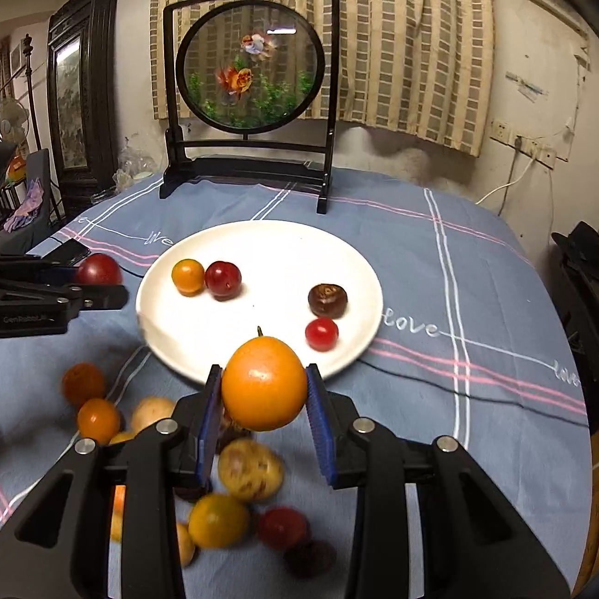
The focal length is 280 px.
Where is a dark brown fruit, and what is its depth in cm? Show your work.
Pixel: (327, 300)
Opposite edges: (308, 297), (346, 303)
Apparent span = √((346 − 308)² + (303 − 297)²) = 38 px
True span ≈ 4.0 cm
Depth = focal length × true span / apparent span = 280 × 4.0 / 38 = 29.5 cm
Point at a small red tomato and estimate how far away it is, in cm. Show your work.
Pixel: (322, 331)
Opposite edges: (305, 334), (338, 334)
Apparent span = 338 − 305 = 33 px
True span ≈ 3.0 cm
Depth = focal length × true span / apparent span = 280 × 3.0 / 33 = 25.5 cm
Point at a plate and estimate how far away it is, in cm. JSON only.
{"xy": [281, 258], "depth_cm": 36.2}
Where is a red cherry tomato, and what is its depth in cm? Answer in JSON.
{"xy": [99, 269], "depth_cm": 18.4}
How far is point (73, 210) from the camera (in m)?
1.569
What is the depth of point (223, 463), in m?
0.160
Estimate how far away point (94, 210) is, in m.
0.494
